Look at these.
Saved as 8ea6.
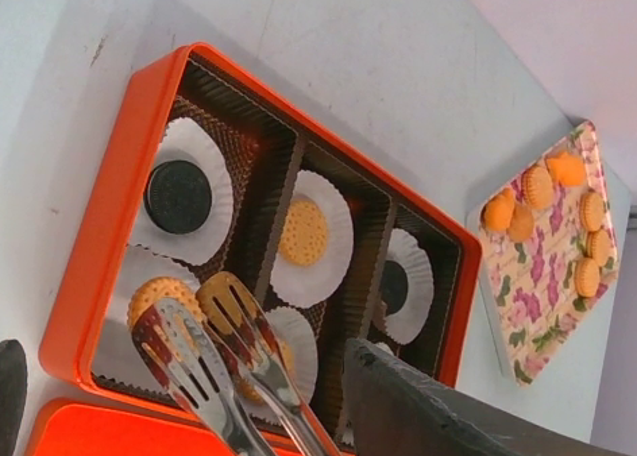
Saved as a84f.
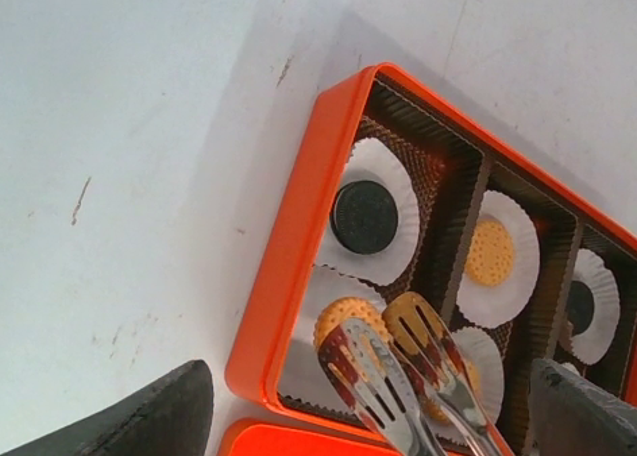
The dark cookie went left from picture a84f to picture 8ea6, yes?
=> yes
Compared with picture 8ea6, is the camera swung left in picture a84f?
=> yes
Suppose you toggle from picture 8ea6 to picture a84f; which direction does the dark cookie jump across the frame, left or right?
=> right
